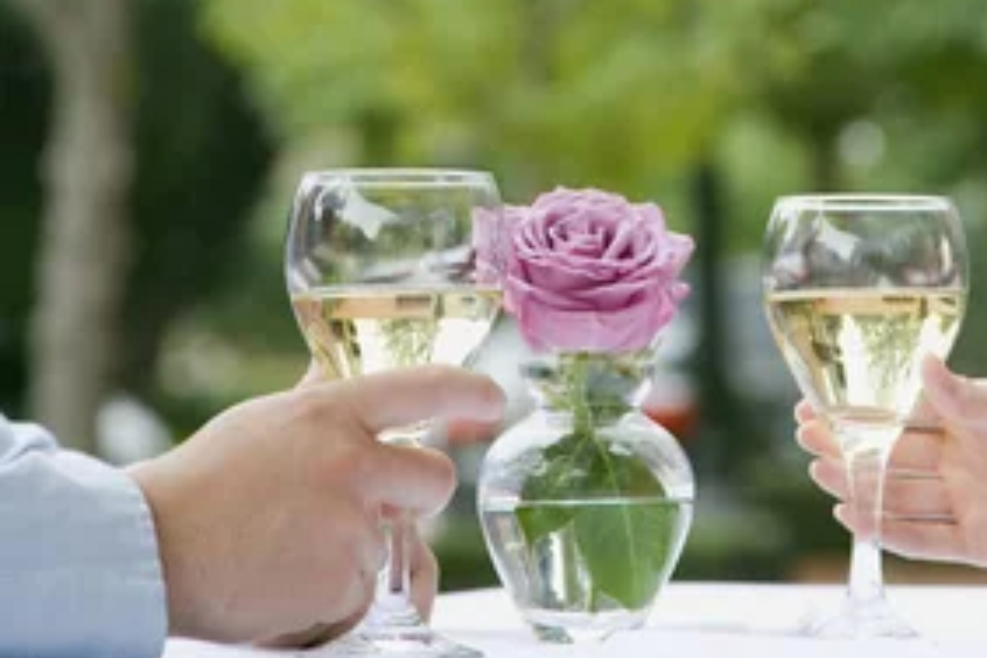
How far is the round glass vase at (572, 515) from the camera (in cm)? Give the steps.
Edge pixels: (584, 353), (584, 639)
Actual span ≈ 11.1 cm
Span in pixels = 639 − 353 = 286 px
Focal length ≈ 5010 px
Distance from the camera = focal length × actual span / span in pixels = 5010 × 11.1 / 286 = 194.4 cm
